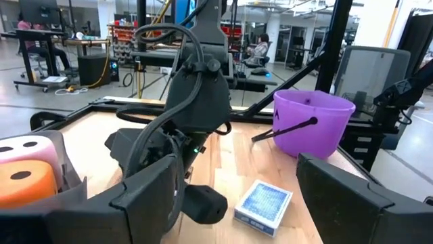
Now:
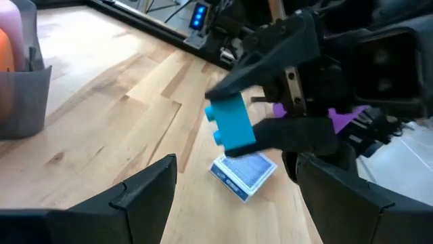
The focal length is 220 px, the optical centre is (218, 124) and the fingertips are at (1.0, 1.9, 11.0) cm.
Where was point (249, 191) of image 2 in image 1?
[274, 225]
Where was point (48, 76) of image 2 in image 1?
[85, 185]
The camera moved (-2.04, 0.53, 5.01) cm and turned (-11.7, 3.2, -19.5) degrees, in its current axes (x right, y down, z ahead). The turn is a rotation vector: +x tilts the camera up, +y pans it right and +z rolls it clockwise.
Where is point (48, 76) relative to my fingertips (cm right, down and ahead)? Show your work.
Match in image 1: (85, 185)
Lens distortion: small
With the camera's turn undone = (85, 185) rotated by (11.7, -3.2, 19.5) degrees = (64, 90)
Shift in x = 64 - 48 = 16 px
Pixels from centre = 64 - 218 = -154 px
Depth = (focal length × move right - pixels from centre × move ahead) / shift = (220 × (-2.04) - (-154) × 5.01) / 16 = (-448.8 - (-771.54)) / 16 = 322.74 / 16 = 20.2 cm
Right of the camera ≈ -15.9 cm
Down from the camera ≈ -4.5 cm
From the fingertips = (right, down, depth) - fingertips = (-15.9, -4.5, 20.2) - (1.0, 1.9, 11.0) = (-16.9, -6.4, 9.2) cm
Between the fingers? no
